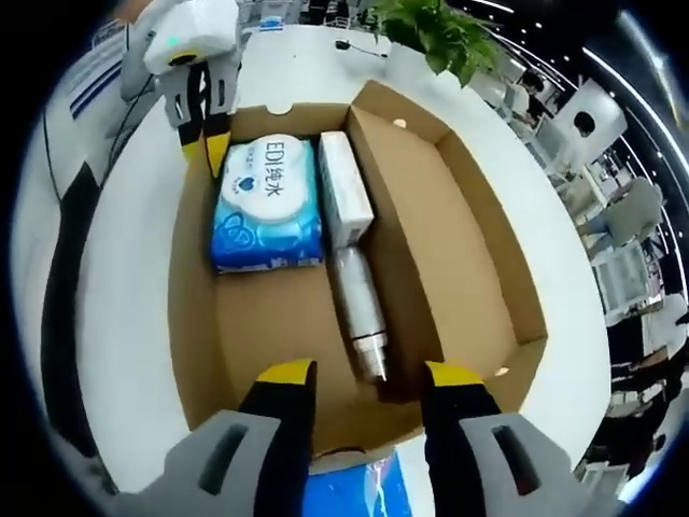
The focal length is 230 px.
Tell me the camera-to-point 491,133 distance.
Roughly 54.2 cm.

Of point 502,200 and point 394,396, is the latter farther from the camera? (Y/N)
N.

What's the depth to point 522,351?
17.3 cm, roughly.

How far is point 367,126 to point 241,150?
approx 12.5 cm

